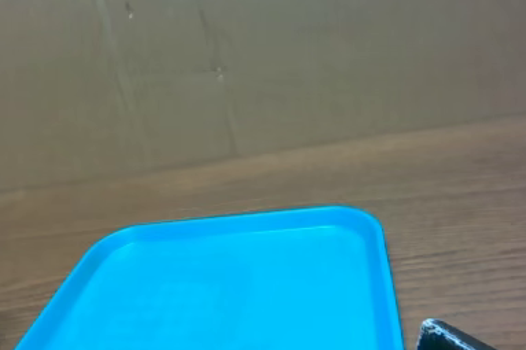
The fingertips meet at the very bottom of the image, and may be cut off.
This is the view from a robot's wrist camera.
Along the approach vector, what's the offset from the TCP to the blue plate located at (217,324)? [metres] around 0.203 m
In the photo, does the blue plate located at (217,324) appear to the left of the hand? nope
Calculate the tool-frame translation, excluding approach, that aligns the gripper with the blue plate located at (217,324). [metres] right by 0.013 m; down by 0.181 m
